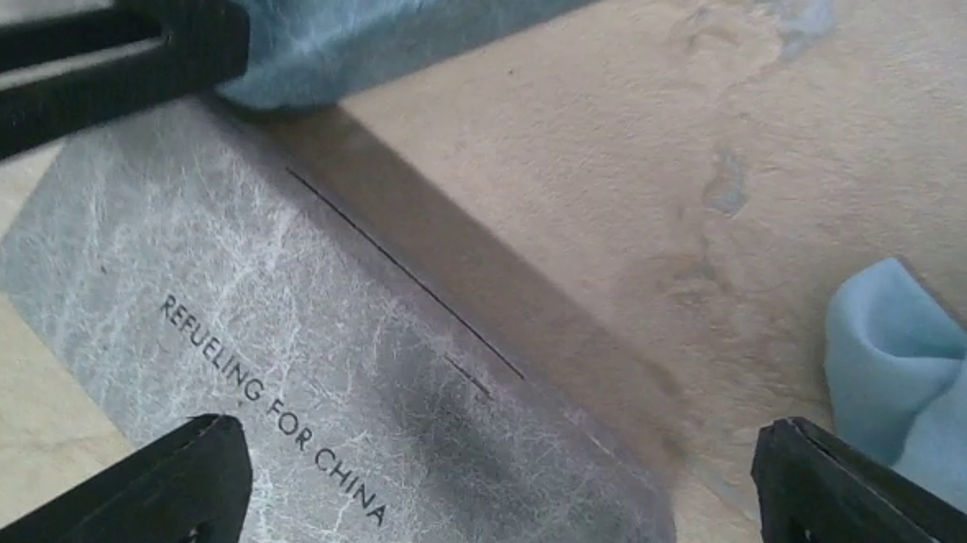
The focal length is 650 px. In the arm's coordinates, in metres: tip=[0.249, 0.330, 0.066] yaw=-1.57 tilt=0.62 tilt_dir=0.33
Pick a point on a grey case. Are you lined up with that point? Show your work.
Grey case: at (435, 488)
Where the gripper would land, going straight down: (528, 427)
Offset right in the picture ≈ -0.018 m
Offset up in the picture ≈ -0.011 m
Picture right, in the arm's axes = (cos(yaw), sin(yaw)) = (cos(-1.57), sin(-1.57)) = (0.001, -1.000)
Picture up, in the arm's axes = (-sin(yaw), cos(yaw)) = (1.000, 0.001)
Move = offset right × picture right + offset up × picture up = -0.018 × (0.001, -1.000) + (-0.011) × (1.000, 0.001) = (-0.011, 0.018) m
Target = tip + move = (0.249, 0.330) + (-0.011, 0.018) = (0.238, 0.348) m
Length of the move = √((-0.011)² + 0.018²) = 0.021 m
Lined up (within 0.02 m)? 0.021 ≥ 0.02, so no
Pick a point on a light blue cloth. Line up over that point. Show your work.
Light blue cloth: at (925, 389)
Where the gripper would land, going straight down: (528, 427)
Offset right in the picture ≈ 0.071 m
Offset up in the picture ≈ 0.007 m
Picture right, in the arm's axes = (cos(yaw), sin(yaw)) = (cos(-1.57), sin(-1.57)) = (0.001, -1.000)
Picture up, in the arm's axes = (-sin(yaw), cos(yaw)) = (1.000, 0.001)
Move = offset right × picture right + offset up × picture up = 0.071 × (0.001, -1.000) + 0.007 × (1.000, 0.001) = (0.007, -0.071) m
Target = tip + move = (0.249, 0.330) + (0.007, -0.071) = (0.256, 0.259) m
Length of the move = √(0.007² + (-0.071)²) = 0.071 m
Lined up before the move (within 0.02 m)? 0.071 ≥ 0.02, so no
